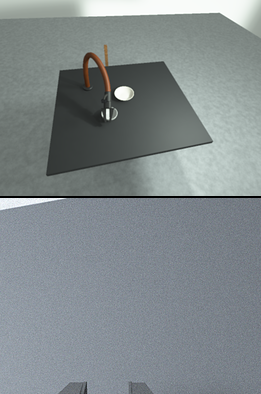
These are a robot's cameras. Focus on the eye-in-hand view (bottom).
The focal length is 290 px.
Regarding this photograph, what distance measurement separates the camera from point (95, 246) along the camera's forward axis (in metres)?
0.294

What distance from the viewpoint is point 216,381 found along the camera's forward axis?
0.203m

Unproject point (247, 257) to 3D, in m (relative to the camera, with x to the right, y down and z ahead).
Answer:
(0.112, -0.037, 0.273)

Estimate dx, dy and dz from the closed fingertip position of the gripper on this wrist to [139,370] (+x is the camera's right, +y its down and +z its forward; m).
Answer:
(0.019, 0.004, 0.057)

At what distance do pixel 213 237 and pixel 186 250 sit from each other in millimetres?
35

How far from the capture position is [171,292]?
252 mm

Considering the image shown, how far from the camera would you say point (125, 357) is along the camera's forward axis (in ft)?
0.716

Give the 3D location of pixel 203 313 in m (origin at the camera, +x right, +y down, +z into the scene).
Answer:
(0.061, 0.015, 0.238)

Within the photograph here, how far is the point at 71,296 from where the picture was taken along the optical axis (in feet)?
0.842

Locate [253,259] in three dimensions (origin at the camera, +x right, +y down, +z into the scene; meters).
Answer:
(0.117, -0.035, 0.271)

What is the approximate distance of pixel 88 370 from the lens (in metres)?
0.214

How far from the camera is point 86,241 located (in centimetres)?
29.9

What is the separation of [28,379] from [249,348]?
167mm

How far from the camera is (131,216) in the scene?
319 millimetres

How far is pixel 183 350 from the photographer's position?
0.219 metres

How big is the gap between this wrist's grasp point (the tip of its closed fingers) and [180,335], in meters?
0.091

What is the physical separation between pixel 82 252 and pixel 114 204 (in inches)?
3.27

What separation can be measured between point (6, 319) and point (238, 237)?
236mm

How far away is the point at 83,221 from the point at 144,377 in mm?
191

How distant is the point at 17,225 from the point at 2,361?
16.5 cm
